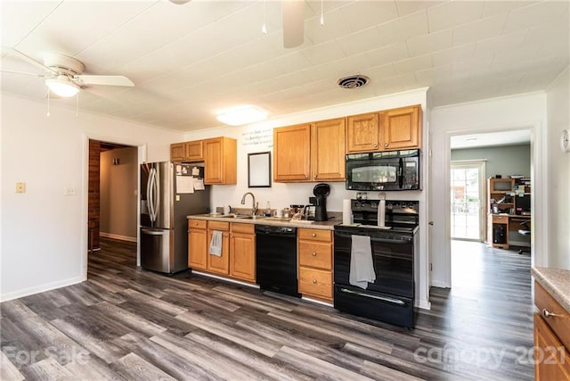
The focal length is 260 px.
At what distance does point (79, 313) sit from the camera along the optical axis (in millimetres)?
2672

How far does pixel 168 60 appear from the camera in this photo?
2.24m

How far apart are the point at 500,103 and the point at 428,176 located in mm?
1221

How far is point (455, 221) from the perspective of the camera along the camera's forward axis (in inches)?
281

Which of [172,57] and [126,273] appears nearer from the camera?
[172,57]

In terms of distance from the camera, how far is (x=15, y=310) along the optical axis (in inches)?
108

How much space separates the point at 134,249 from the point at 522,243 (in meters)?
8.66

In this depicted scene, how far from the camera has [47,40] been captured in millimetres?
1951

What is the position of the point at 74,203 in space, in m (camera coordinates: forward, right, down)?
(3.60, -2.91, 0.18)

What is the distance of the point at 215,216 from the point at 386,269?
2.51m

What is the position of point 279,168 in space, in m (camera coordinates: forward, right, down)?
(3.55, -0.08, -0.30)

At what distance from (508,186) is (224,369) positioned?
7465 mm

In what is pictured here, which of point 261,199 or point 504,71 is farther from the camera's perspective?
point 261,199

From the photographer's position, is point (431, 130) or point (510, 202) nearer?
point (431, 130)

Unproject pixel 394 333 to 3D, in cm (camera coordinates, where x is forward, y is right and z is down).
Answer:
(231, 97, 127)

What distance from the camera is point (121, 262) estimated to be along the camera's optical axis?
4.61 meters

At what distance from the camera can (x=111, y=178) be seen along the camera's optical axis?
22.4ft

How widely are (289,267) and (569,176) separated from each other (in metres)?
2.84

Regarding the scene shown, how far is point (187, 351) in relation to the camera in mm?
2055

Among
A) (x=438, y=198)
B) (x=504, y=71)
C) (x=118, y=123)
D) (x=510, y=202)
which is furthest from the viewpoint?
(x=510, y=202)

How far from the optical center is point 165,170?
13.0 feet

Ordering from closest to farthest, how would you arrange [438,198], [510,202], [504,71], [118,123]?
[504,71] < [438,198] < [118,123] < [510,202]

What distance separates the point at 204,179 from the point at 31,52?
2549mm
